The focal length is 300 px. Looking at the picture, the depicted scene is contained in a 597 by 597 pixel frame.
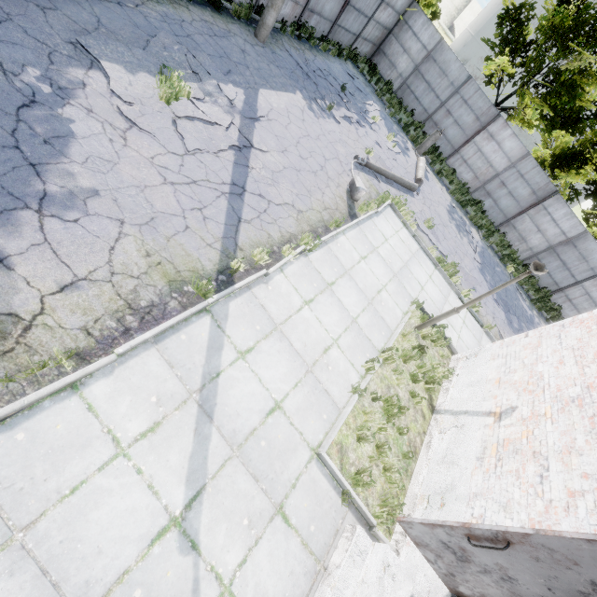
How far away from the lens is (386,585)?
401 centimetres

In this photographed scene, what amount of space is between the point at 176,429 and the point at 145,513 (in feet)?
2.95

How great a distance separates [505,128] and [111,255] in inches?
898

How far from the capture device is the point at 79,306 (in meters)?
3.88

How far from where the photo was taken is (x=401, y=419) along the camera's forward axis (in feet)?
21.4

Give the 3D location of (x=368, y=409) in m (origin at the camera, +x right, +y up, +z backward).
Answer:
(1.36, -2.13, -5.76)

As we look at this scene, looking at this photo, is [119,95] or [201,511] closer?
[201,511]

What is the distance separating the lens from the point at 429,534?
11.7 ft

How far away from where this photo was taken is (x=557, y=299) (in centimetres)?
2033

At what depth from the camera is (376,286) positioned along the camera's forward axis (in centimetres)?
830

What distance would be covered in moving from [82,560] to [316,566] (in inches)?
115

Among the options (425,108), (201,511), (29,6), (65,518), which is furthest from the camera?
(425,108)

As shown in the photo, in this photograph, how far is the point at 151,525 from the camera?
3.34 meters

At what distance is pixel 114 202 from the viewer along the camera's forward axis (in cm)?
480

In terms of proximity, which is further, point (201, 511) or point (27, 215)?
point (27, 215)

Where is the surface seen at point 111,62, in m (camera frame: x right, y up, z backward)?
(-3.79, 4.79, -6.04)

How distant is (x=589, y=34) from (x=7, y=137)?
24.5 m

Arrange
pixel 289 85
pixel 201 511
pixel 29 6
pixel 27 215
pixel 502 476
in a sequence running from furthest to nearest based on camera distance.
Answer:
pixel 289 85, pixel 29 6, pixel 502 476, pixel 27 215, pixel 201 511

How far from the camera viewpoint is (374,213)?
10344 mm

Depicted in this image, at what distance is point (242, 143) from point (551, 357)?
8.59 meters

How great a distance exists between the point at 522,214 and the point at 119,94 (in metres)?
22.6

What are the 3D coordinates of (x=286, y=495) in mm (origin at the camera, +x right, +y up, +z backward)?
(-170, -2879, -4355)

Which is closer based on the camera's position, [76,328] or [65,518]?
[65,518]
